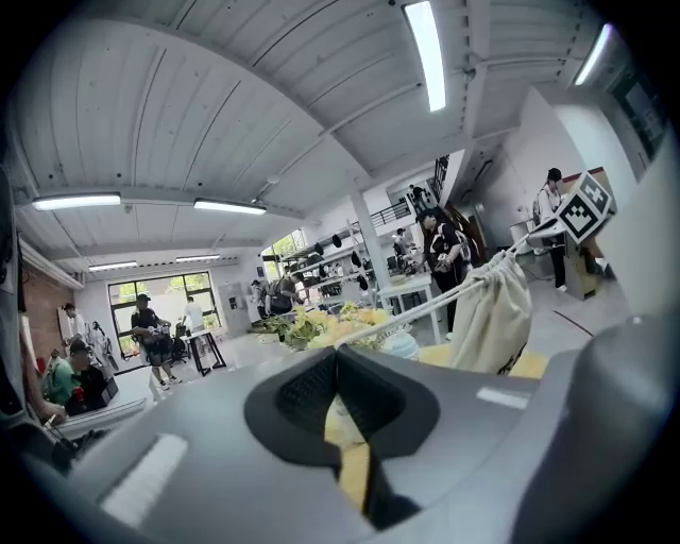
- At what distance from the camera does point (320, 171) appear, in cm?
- I'd estimate 259.4cm.
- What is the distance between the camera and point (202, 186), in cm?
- 185.9cm from the camera.
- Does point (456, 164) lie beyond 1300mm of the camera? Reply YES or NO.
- YES.
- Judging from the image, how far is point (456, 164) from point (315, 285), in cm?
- Roughly 444.6cm in a straight line.
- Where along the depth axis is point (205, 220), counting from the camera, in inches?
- It's about 106.2in away.
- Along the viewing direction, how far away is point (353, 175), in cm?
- Roughly 298.7cm from the viewpoint.
